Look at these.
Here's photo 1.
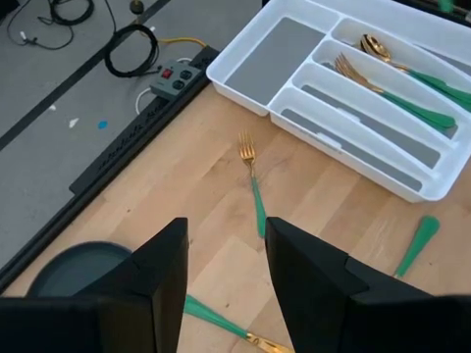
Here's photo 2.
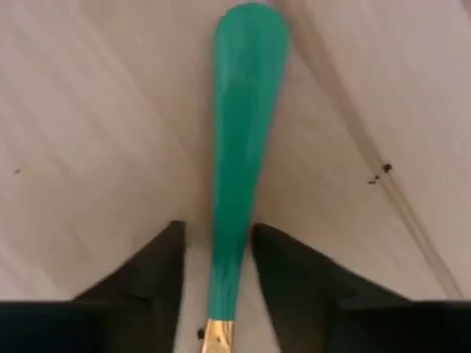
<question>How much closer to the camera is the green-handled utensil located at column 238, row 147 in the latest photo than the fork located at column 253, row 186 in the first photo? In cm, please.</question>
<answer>41.2 cm</answer>
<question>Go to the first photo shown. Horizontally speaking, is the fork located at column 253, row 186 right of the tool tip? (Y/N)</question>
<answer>Y</answer>
